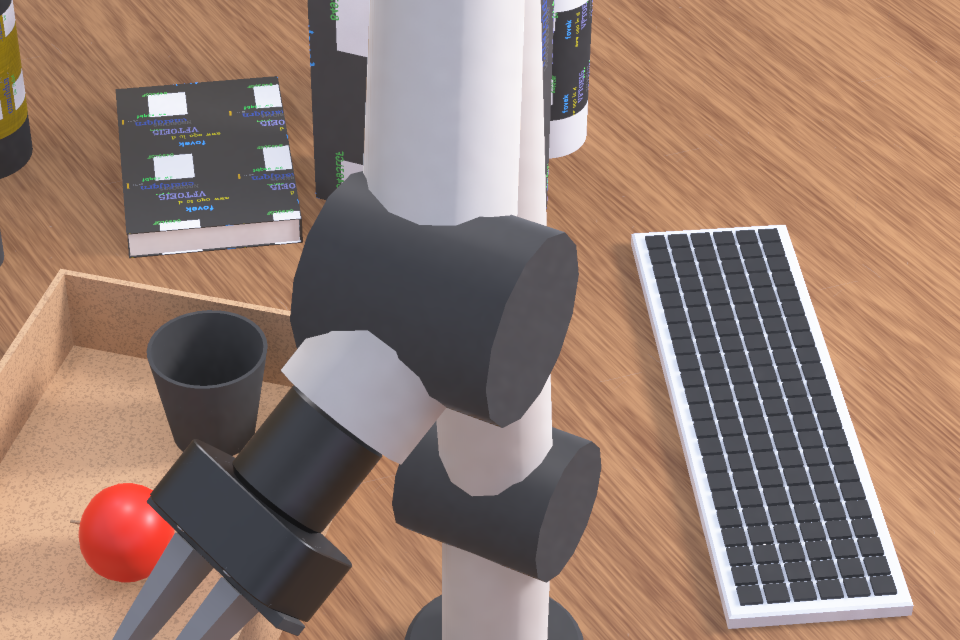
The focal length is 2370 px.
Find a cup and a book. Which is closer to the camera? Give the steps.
Cup: pixel (207, 362), depth: about 179.3 cm
Book: pixel (206, 167), depth: about 201.2 cm
Depths: 179.3 < 201.2
Answer: cup
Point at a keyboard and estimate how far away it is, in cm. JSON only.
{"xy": [766, 431], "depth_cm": 177.9}
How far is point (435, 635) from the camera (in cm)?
159.4
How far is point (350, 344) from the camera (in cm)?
105.9
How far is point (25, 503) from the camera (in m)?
1.732
